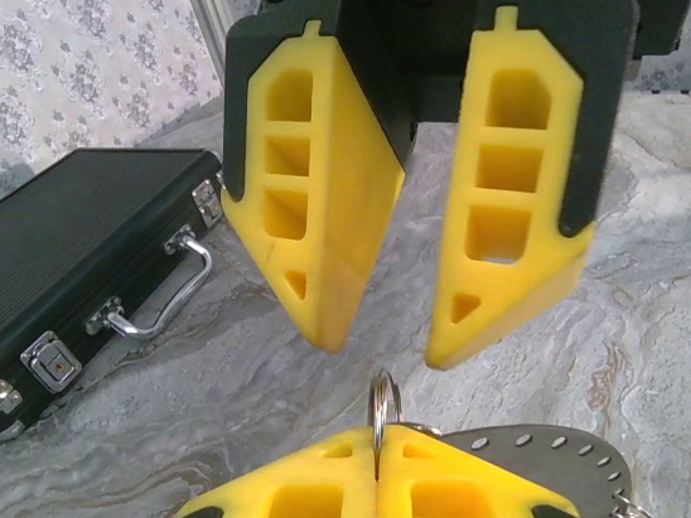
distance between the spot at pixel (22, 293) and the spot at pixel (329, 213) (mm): 344
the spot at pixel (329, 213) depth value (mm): 102
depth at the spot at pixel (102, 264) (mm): 383
